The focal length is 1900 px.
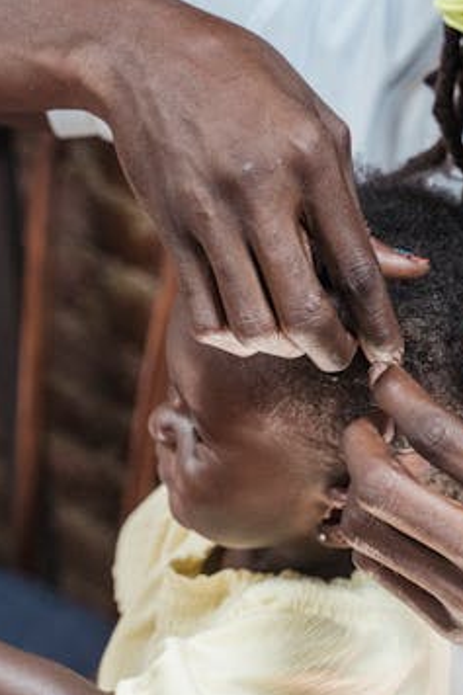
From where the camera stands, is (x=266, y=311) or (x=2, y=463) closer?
(x=266, y=311)

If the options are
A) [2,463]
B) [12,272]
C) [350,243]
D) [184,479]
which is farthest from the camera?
[2,463]

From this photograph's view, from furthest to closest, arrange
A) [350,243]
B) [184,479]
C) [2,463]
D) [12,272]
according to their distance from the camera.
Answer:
[2,463]
[12,272]
[184,479]
[350,243]

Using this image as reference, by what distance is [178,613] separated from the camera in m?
1.11

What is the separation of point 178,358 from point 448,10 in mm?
244

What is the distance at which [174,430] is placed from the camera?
40.4 inches

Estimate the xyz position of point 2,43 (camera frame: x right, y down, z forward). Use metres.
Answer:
(-0.13, -0.17, 1.05)

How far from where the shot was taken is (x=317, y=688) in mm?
973

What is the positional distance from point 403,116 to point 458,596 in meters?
0.47

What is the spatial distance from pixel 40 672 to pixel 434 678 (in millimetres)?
212

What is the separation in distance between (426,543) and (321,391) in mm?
186

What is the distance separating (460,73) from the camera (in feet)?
3.57

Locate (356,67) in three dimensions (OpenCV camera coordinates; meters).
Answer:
(0.08, -0.18, 1.19)

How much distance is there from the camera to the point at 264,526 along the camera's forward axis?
1016 millimetres

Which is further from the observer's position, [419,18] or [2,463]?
[2,463]

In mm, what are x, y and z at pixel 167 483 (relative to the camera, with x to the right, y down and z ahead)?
(-35, 74, 1045)

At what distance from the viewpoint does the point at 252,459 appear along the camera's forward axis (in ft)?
3.23

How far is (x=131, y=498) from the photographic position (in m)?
1.55

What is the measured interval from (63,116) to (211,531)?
0.34m

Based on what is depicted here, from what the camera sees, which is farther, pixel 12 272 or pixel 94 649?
pixel 12 272

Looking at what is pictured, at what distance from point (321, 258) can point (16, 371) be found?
1131mm

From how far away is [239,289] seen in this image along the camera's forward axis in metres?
0.86

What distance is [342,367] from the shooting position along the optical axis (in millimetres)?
879
